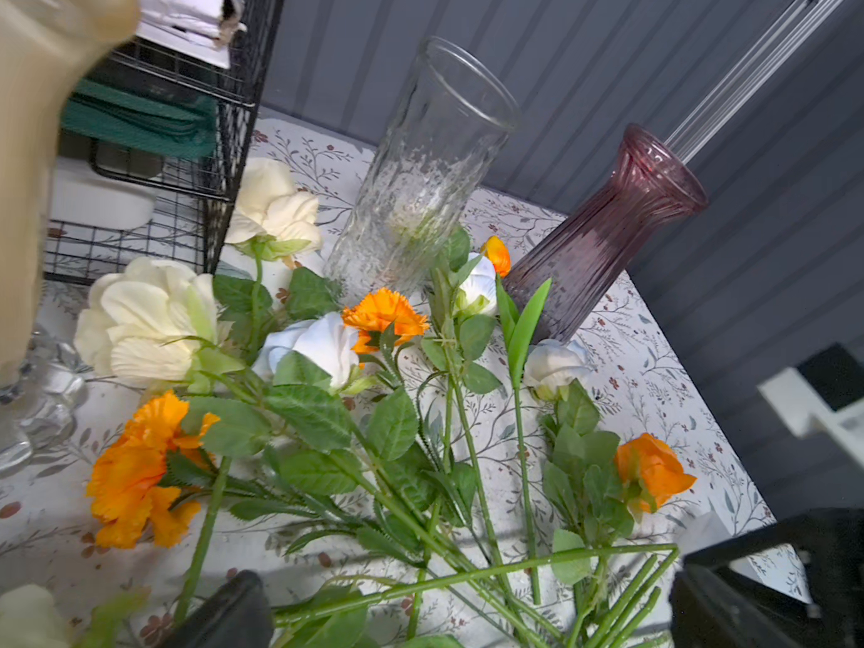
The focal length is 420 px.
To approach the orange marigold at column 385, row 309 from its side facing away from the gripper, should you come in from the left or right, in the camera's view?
Left.
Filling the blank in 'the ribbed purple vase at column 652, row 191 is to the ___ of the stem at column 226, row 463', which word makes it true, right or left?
Right.
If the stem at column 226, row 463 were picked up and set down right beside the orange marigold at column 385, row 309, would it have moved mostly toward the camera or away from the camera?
Away from the camera.
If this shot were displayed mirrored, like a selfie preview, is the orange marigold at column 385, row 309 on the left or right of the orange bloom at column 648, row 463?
Right.
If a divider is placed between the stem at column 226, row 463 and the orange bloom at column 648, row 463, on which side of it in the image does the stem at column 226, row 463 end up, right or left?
Left.
